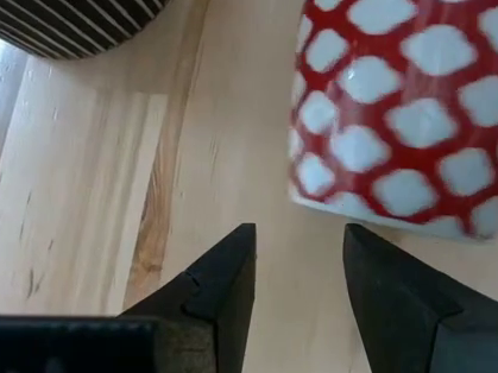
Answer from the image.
Which way should the wrist camera pan, right or left, to bring the red-and-white patterned mug to the middle of the image?
=> right
To keep the red-and-white patterned mug in the shot while discarding one half, left or right, which half goes?
=> left
